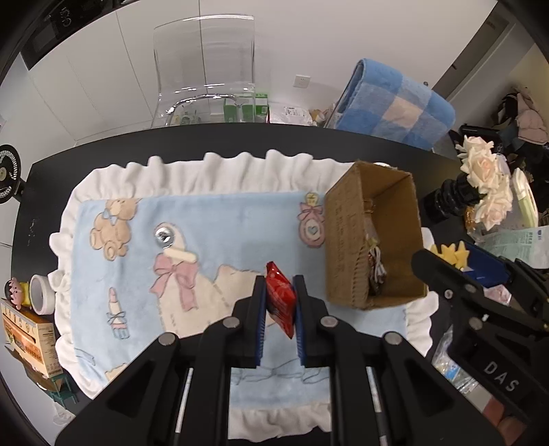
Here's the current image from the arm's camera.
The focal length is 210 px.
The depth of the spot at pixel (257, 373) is 0.297m.
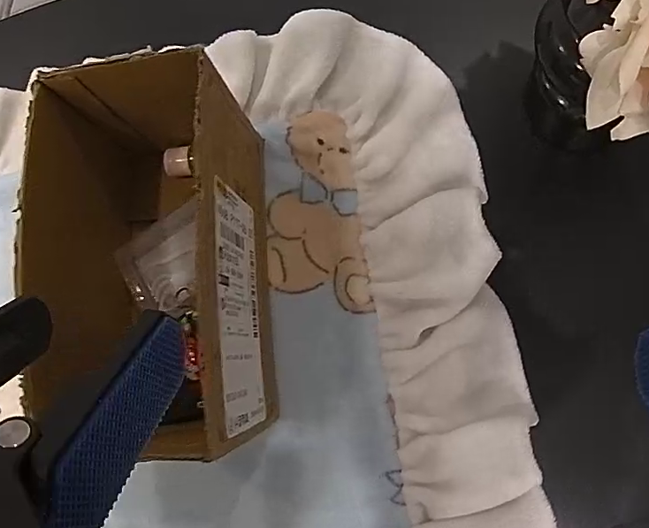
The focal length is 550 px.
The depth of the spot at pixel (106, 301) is 0.339m.
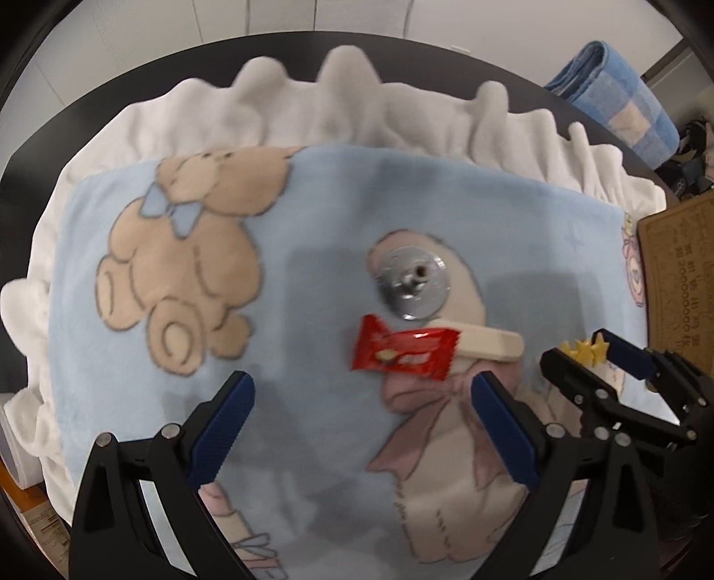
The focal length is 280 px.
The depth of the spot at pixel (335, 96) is 0.138m.
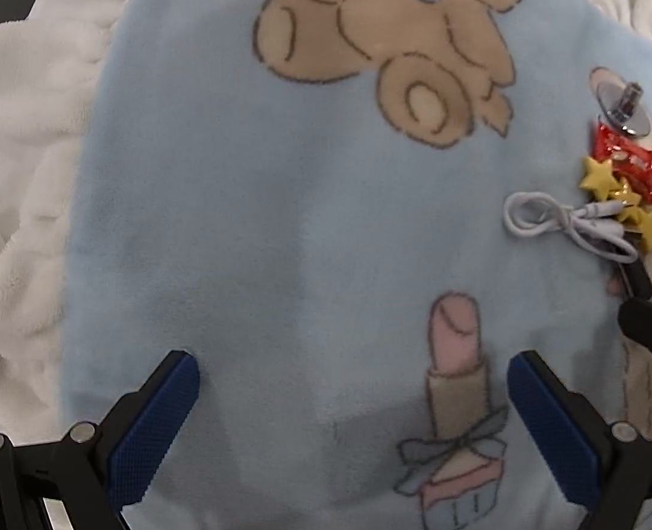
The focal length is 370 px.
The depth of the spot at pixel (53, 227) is 0.102m.
